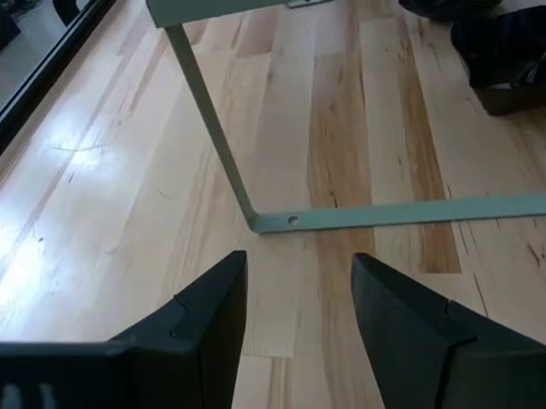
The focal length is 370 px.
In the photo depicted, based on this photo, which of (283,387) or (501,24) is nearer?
(283,387)

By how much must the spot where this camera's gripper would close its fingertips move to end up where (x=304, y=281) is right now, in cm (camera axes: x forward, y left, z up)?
(11.0, -0.9, -2.6)

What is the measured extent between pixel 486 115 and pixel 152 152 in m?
0.268

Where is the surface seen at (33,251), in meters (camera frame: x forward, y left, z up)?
(0.287, 0.189, -0.037)

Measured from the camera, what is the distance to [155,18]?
13.6 centimetres

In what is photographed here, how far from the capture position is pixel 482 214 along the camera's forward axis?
0.219 meters

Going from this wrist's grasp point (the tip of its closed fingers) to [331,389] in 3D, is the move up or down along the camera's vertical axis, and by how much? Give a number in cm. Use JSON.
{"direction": "down", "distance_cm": 7.2}

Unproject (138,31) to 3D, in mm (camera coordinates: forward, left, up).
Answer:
(490, 180, 232)

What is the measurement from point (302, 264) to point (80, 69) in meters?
0.406

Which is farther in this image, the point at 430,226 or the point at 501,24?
the point at 501,24

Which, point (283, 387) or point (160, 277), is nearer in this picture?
point (283, 387)

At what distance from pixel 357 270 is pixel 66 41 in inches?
21.04

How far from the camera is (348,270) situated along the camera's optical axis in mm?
217

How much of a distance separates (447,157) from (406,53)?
12.8 centimetres

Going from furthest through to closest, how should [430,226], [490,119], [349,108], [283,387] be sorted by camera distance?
1. [349,108]
2. [490,119]
3. [430,226]
4. [283,387]

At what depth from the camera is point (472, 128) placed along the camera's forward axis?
26.0 centimetres

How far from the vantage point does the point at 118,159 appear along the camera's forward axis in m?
0.332

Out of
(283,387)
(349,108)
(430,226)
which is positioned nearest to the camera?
(283,387)

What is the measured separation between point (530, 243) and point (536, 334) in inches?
2.03

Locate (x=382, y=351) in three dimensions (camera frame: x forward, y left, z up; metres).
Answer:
(0.084, -0.025, -0.034)

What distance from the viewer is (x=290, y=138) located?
0.973 feet

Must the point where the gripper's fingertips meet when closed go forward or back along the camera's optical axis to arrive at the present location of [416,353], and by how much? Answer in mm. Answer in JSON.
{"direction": "back", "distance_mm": 40}

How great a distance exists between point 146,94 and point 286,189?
0.214 metres

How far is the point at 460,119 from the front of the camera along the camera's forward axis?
26.7 cm

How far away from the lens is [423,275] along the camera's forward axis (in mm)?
205

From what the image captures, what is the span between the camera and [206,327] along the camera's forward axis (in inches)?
2.42

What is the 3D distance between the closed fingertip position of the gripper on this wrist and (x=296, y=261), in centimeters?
12.0
